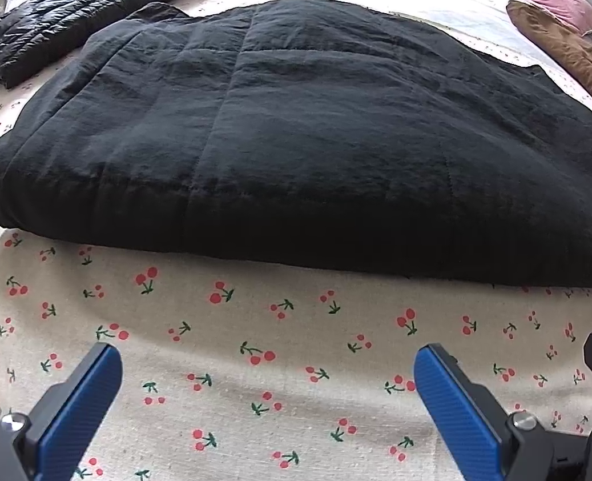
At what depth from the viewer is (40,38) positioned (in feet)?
0.914

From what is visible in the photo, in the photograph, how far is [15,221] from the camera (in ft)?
0.543

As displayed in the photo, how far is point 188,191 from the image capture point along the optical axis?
16.4 cm

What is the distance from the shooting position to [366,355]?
169mm

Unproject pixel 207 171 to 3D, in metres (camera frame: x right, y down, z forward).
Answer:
(-0.044, -0.034, 0.167)

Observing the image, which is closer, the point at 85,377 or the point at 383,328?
the point at 85,377

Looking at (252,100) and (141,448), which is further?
(252,100)

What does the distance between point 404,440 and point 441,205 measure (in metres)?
0.121

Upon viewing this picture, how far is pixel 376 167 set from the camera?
17.8 cm

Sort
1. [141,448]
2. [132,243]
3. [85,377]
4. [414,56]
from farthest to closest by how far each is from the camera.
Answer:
[414,56] > [132,243] > [141,448] > [85,377]

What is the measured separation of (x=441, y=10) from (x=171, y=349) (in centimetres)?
67.7

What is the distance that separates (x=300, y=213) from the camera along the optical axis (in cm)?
16.8

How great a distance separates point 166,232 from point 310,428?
11.9 centimetres

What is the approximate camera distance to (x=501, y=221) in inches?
6.95

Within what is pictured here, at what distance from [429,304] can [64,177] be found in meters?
0.218

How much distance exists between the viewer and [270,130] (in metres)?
0.185

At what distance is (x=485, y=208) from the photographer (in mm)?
176

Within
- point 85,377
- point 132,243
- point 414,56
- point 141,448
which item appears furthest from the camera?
point 414,56

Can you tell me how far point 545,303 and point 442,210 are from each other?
0.119 meters

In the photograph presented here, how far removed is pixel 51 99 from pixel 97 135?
7.2 centimetres

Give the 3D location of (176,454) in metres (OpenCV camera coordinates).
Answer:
(-0.052, 0.097, 0.130)

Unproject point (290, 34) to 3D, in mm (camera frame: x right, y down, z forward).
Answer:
(-2, -179, 266)

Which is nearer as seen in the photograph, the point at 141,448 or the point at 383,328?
the point at 141,448
